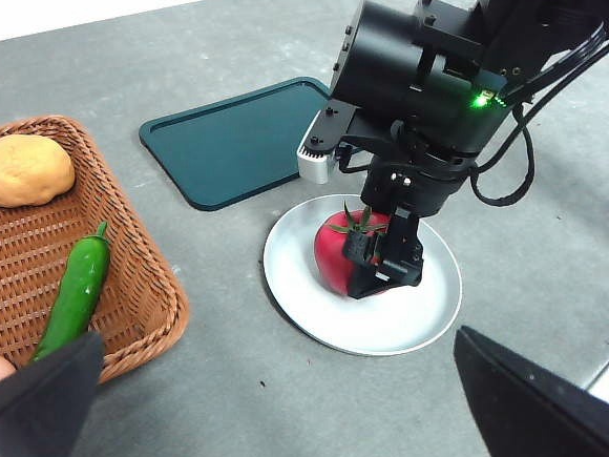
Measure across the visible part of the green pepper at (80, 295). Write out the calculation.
Real span ≈ 3.0 cm
Endpoints: (59, 287), (96, 301)
Span in the image = √((96 - 59)² + (301 - 287)²) = 40 px
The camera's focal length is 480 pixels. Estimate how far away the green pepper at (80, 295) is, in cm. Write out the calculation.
Depth = focal length × real span / span in the image = 480 × 3.0 / 40 = 36.0 cm
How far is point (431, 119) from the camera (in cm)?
31.7
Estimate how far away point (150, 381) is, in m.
0.375
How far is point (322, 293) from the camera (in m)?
0.443
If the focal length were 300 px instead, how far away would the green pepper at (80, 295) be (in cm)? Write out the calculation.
Depth = focal length × real span / span in the image = 300 × 3.0 / 40 = 22.5 cm
